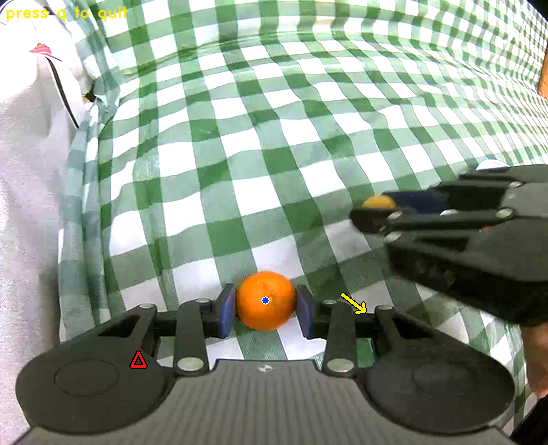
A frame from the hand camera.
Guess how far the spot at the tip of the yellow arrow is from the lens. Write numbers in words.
Eighteen centimetres

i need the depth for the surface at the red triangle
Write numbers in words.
Six centimetres

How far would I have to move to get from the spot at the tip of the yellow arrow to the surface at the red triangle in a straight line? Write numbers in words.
Seventeen centimetres

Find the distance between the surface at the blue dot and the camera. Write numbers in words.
Fourteen centimetres

